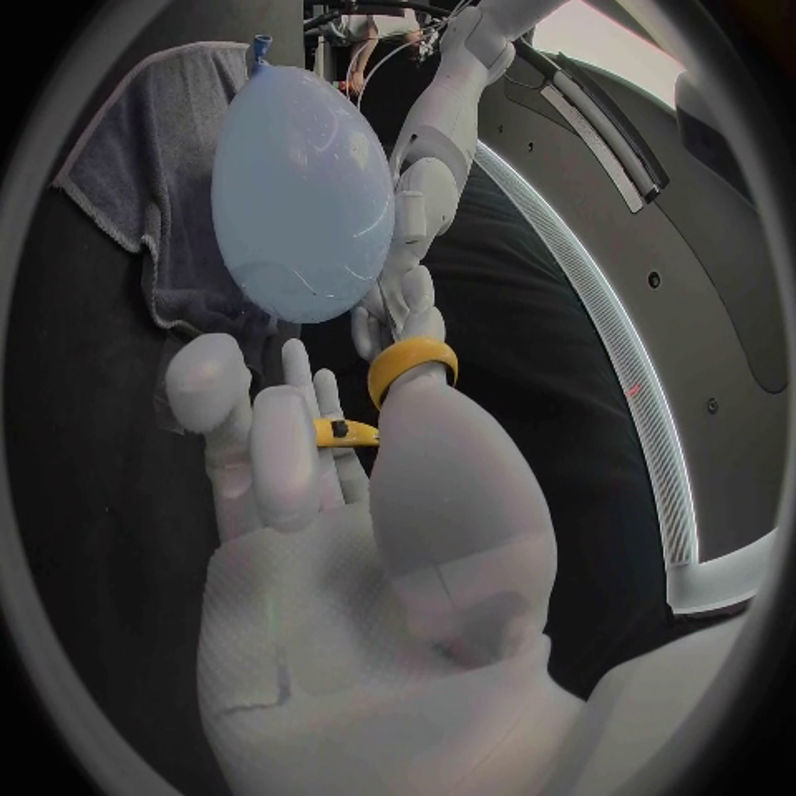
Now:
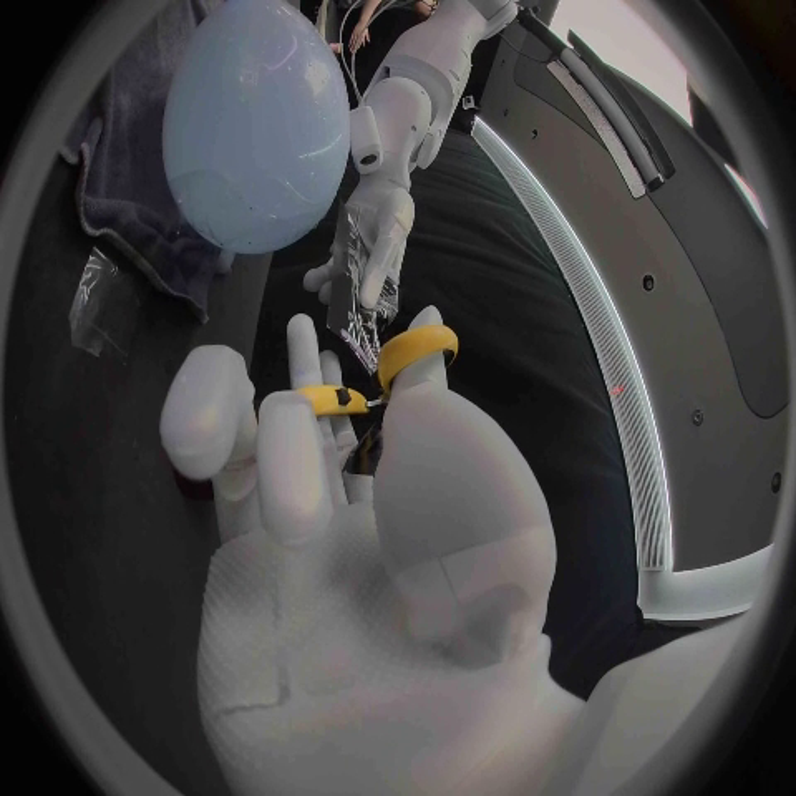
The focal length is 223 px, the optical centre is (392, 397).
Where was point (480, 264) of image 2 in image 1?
[490, 286]
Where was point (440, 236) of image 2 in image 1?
[449, 263]
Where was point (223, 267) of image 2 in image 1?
[270, 330]
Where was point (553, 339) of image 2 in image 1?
[565, 349]
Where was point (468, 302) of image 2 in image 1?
[482, 326]
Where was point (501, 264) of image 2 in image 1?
[511, 283]
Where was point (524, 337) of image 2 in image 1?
[538, 352]
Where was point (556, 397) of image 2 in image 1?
[572, 406]
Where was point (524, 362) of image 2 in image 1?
[540, 377]
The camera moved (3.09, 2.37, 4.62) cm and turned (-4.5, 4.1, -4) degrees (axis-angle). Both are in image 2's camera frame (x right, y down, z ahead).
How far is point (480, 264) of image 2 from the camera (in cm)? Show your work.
Match in image 1: (490, 286)
Lens distortion: too large to triangulate
Depth by eye ≈ 99.0 cm
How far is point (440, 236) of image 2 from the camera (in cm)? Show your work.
Match in image 1: (449, 263)
Lens distortion: too large to triangulate
Depth by eye ≈ 99.5 cm
